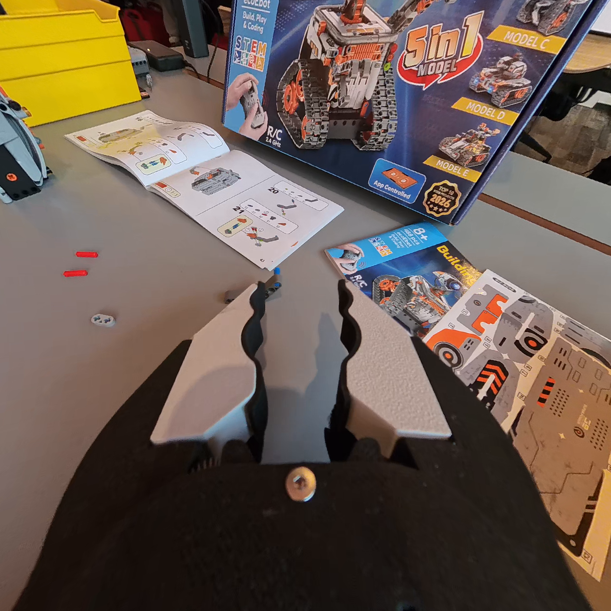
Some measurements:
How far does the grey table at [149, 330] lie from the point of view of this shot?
18.9 centimeters
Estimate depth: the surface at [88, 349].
17.8 centimeters
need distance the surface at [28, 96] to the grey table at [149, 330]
40.1 centimeters
